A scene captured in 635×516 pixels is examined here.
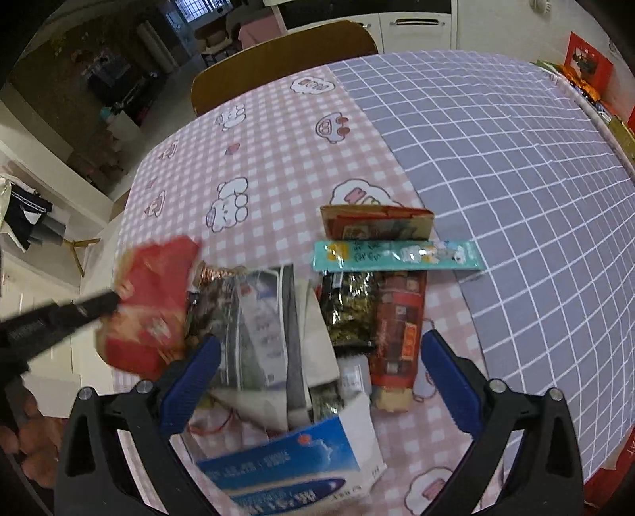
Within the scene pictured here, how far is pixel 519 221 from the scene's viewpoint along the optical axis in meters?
0.20

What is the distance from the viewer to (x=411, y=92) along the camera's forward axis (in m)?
0.30

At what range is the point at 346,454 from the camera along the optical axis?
12.2 centimetres

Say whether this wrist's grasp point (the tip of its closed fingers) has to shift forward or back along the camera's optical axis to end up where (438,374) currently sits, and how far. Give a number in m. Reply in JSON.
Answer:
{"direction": "back", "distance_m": 0.039}

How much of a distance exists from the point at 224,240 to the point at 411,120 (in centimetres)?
29.1

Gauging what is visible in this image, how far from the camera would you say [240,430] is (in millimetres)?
190

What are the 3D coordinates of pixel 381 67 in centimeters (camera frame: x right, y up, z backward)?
(11.8, 37.9, -34.2)

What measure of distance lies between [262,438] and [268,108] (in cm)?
46.8

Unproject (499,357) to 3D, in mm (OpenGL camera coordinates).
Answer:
(158, -81, -161)

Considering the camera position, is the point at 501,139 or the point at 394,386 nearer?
the point at 394,386

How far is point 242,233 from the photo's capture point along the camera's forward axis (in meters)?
0.27

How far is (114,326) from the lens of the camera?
5.38 inches

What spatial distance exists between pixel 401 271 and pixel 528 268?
14.2 cm

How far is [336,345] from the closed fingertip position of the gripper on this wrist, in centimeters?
4.7

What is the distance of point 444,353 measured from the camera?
9.0cm

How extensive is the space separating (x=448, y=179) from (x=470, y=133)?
105mm

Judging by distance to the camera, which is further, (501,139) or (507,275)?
(501,139)

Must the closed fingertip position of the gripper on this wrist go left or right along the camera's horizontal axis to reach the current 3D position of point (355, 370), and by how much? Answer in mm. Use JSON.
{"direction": "right", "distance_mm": 23}

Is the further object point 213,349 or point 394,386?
point 394,386

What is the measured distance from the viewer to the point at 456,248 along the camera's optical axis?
19.2cm

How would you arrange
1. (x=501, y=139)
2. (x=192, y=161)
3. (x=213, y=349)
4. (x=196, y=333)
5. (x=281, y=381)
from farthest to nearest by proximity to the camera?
(x=192, y=161)
(x=501, y=139)
(x=196, y=333)
(x=281, y=381)
(x=213, y=349)

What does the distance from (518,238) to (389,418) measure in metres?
0.22

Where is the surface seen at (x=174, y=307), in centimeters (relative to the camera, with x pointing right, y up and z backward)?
(-10.7, -3.1, -15.5)

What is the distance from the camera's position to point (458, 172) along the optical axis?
0.23 metres

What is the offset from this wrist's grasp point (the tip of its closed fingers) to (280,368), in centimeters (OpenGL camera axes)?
(-2.8, -3.4, -2.6)

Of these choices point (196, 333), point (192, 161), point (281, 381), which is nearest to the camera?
point (281, 381)

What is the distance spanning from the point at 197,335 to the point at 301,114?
0.33 metres
